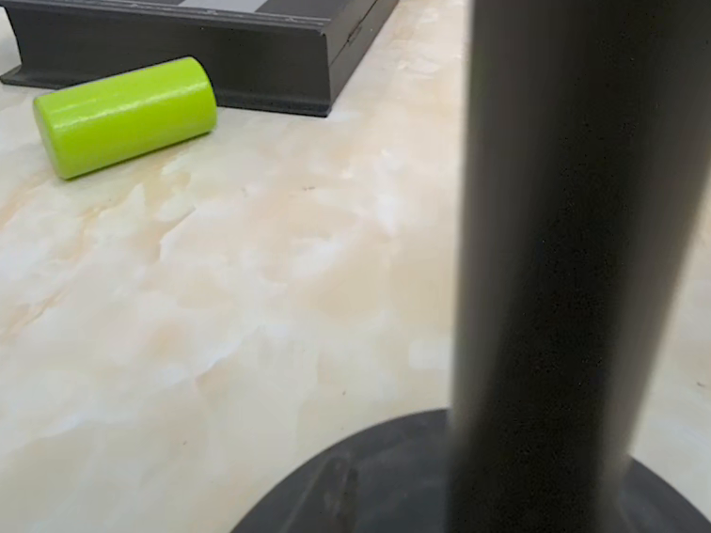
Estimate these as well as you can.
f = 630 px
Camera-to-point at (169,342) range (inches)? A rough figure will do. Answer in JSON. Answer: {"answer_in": 8}
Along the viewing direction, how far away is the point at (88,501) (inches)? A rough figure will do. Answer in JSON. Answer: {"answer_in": 6}
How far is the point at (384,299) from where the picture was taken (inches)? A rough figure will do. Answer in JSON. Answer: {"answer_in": 8}
